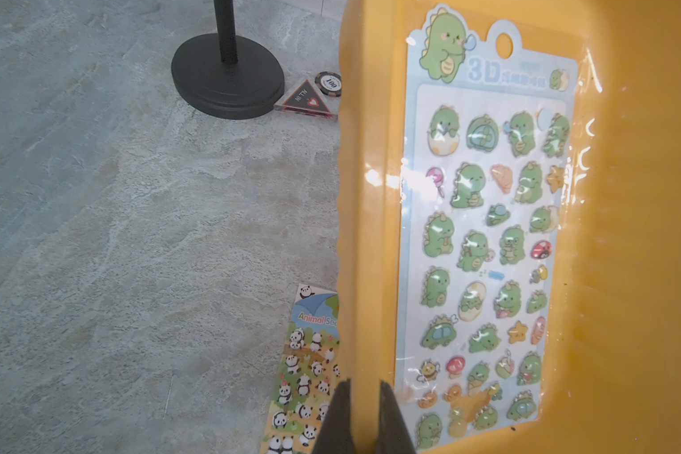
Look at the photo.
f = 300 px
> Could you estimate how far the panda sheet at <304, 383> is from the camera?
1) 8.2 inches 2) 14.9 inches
1
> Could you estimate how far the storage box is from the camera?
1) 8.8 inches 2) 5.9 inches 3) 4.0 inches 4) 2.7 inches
2
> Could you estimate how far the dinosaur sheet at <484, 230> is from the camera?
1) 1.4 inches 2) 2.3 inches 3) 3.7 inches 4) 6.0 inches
4
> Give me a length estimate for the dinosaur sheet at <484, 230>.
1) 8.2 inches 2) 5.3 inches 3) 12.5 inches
1
